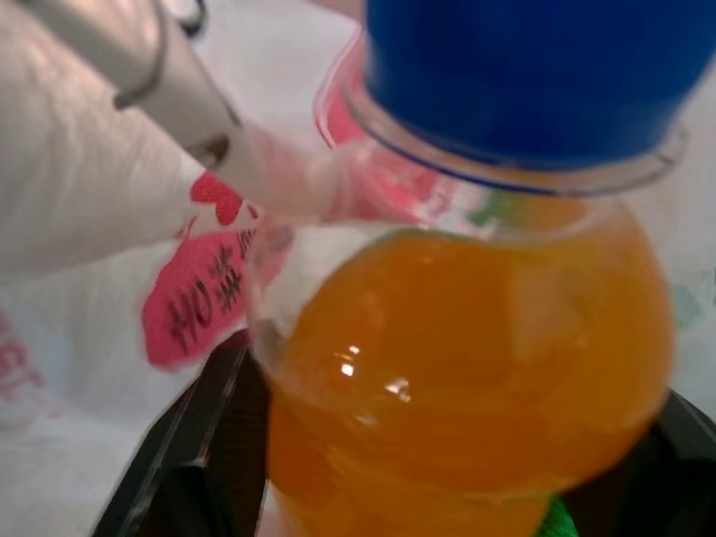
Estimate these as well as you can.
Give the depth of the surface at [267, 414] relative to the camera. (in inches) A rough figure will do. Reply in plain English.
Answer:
The distance from the camera to the surface at [267, 414] is 3 inches.
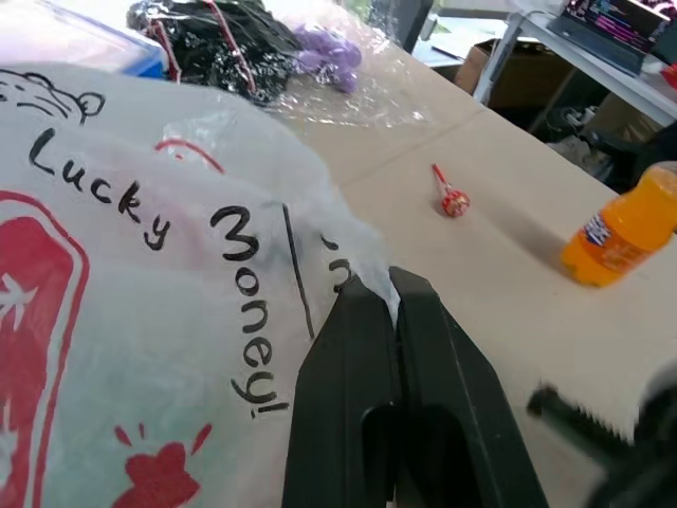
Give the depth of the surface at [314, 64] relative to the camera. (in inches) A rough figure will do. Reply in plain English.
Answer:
The distance from the camera to the surface at [314, 64] is 18 inches.
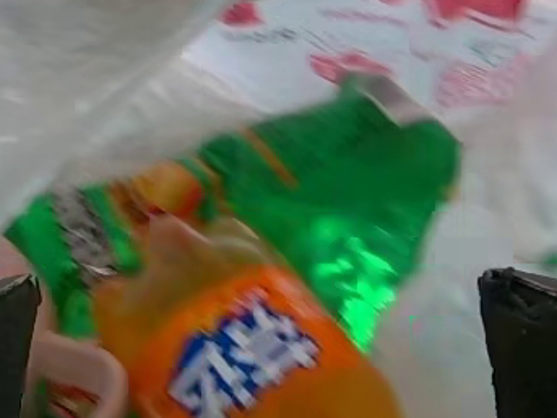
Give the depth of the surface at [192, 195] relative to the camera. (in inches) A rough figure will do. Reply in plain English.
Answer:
The distance from the camera to the surface at [192, 195] is 7 inches.
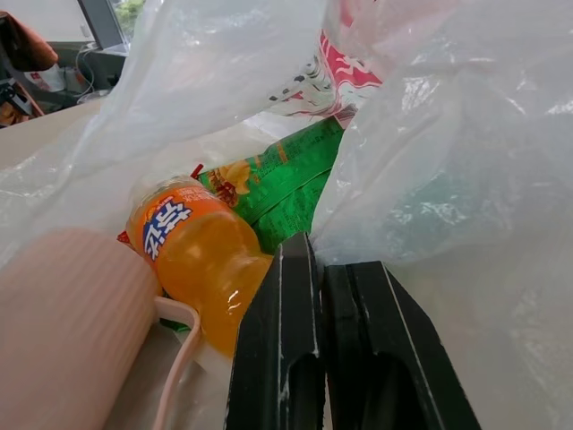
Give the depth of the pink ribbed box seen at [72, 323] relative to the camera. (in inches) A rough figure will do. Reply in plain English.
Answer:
The distance from the camera to the pink ribbed box seen at [72, 323] is 6 inches.
